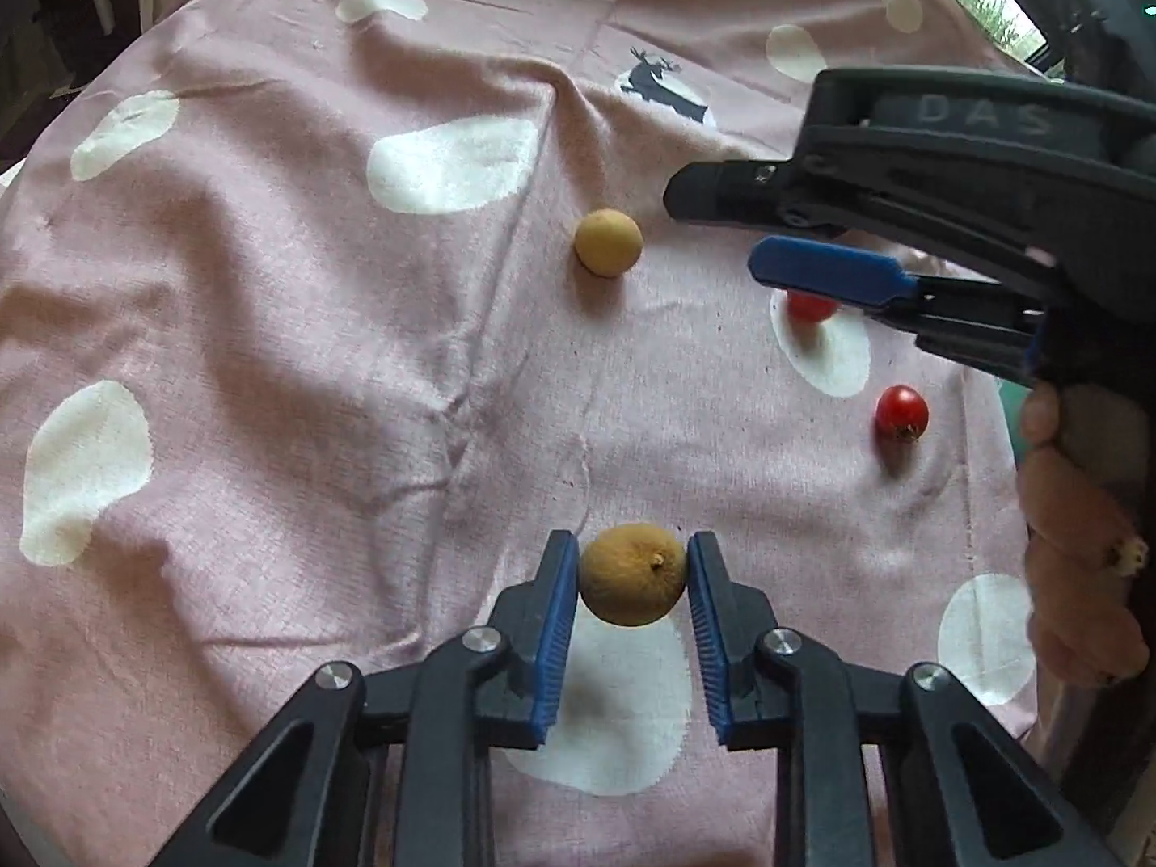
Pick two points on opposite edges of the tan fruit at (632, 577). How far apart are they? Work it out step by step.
Physical size ≈ 2.4 cm
Edge pixels: (632, 523), (632, 626)
Size in the image = 626 - 523 = 103 px
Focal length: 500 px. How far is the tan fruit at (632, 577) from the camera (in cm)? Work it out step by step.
Depth = focal length * physical size / size in the image = 500 * 2.4 / 103 = 11.7 cm
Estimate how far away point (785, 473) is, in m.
0.19
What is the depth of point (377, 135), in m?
0.15
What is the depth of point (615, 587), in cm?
10.7
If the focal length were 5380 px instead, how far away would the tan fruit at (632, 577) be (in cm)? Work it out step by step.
Depth = focal length * physical size / size in the image = 5380 * 2.4 / 103 = 125.4 cm
